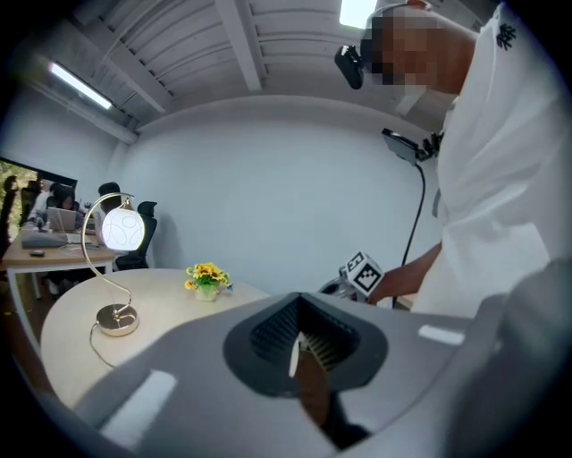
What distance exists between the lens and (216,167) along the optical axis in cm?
126.8

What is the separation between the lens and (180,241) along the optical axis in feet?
4.198

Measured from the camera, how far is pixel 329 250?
43.05 inches

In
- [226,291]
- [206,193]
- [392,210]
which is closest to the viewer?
[226,291]

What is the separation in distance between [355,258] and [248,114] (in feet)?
5.842

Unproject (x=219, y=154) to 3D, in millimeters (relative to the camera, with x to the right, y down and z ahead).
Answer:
(-740, -794, 1276)

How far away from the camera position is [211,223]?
1.238 meters

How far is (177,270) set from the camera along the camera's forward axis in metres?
0.758

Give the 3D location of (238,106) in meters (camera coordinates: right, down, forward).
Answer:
(-0.610, -1.494, 1.290)

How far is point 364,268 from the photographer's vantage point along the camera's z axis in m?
0.267

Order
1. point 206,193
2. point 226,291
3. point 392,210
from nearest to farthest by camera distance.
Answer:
point 226,291
point 392,210
point 206,193

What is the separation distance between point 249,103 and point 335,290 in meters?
2.015

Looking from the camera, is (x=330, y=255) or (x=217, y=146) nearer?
(x=330, y=255)

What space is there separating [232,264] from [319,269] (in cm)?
78.5

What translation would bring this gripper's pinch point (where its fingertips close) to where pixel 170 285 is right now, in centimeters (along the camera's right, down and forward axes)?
(-62.8, 25.8, 43.8)

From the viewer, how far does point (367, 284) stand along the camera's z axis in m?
0.263

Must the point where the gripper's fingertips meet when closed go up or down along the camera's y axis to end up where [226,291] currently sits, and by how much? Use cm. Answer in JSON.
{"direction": "down", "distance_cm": 31.0}

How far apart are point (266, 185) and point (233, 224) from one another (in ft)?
1.538

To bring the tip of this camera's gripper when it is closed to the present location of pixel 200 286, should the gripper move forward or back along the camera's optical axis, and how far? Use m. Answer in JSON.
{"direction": "forward", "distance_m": 0.389}

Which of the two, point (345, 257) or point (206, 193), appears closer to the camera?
point (345, 257)

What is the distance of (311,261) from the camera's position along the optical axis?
1.105 metres

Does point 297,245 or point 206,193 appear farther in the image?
point 206,193

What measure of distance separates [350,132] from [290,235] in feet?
3.909

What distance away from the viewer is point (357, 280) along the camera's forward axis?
26.6 centimetres

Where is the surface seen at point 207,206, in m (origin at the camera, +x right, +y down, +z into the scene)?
(-0.813, -0.214, 1.255)

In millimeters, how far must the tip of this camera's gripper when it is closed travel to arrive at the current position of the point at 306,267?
1050

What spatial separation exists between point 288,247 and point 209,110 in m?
2.087
